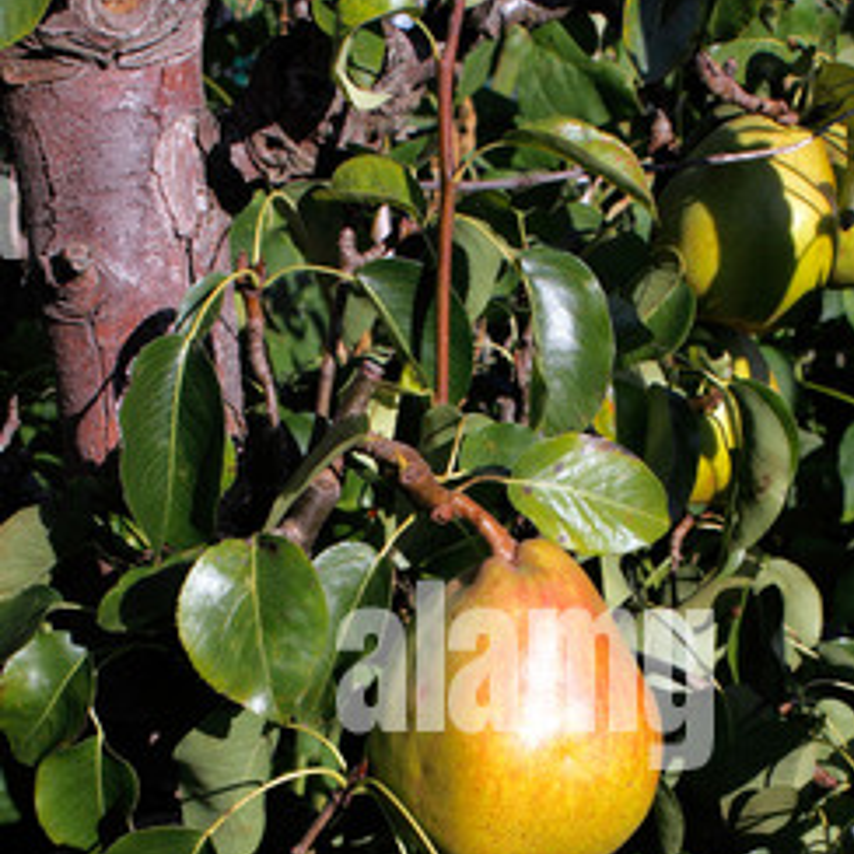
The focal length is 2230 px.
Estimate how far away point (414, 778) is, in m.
0.627
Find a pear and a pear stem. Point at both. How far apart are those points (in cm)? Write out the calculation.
Pear: pixel (519, 722), depth ≈ 61.3 cm
Pear stem: pixel (439, 491), depth ≈ 61.9 cm
Gap across the image ≈ 6.8 cm
Depth gap = 61.9 − 61.3 = 0.6 cm
Straight-line distance = √(gap across the image² + depth gap²) = √(6.8² + 0.6²) = 6.8 cm
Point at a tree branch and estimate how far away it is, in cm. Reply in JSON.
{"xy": [446, 187], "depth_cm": 62.0}
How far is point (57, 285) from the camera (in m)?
0.670
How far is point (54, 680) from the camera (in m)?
0.648
